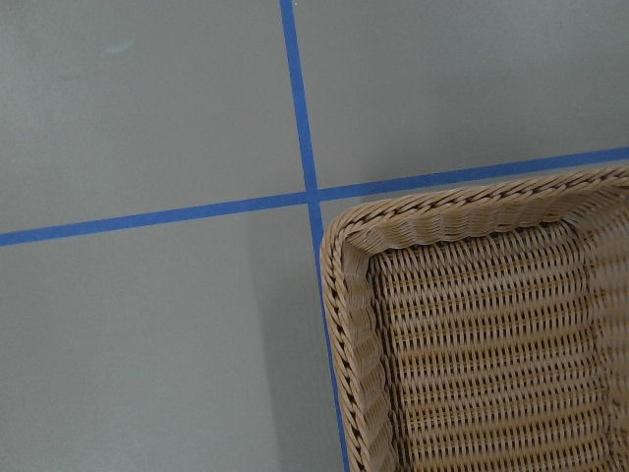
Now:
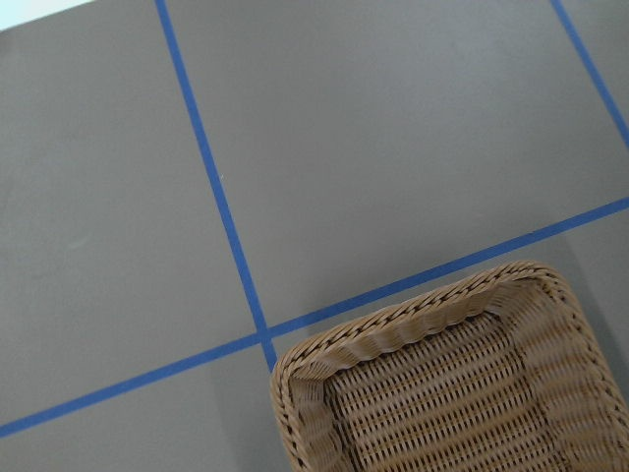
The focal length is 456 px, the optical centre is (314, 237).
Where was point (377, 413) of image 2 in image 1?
[421, 301]
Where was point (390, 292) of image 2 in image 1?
[462, 178]
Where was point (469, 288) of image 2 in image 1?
[567, 185]
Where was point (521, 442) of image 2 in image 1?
[563, 360]
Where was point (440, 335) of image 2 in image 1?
[508, 235]
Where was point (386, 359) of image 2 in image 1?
[443, 248]
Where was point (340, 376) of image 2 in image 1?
[389, 255]
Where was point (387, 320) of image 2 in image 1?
[466, 200]
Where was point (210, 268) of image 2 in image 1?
[266, 110]
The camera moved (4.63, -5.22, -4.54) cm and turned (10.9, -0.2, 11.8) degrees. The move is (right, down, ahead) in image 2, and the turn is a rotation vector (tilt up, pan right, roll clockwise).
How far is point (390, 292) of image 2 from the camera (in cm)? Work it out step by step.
Same point in image 1: (462, 178)
Lens distortion: small
Corrected for the turn = (462, 178) rotated by (-10.9, 0.2, -11.8) degrees = (456, 236)
Shift in x = 456 - 390 = 66 px
Pixels from centre = 456 - 314 = 142 px
Depth = (focal length * move right - pixels from centre * move ahead) / shift = (456 * 4.63 - 142 * (-4.54)) / 66 = (2111.28 - (-644.68)) / 66 = 2755.96 / 66 = 41.8 cm
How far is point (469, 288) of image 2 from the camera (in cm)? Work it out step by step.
Same point in image 1: (567, 185)
Lens distortion: small
Corrected for the turn = (567, 185) rotated by (-10.9, 0.2, -11.8) degrees = (559, 221)
Shift in x = 559 - 469 = 90 px
Pixels from centre = 559 - 314 = 245 px
Depth = (focal length * move right - pixels from centre * move ahead) / shift = (456 * 4.63 - 245 * (-4.54)) / 90 = (2111.28 - (-1112.3)) / 90 = 3223.58 / 90 = 35.8 cm
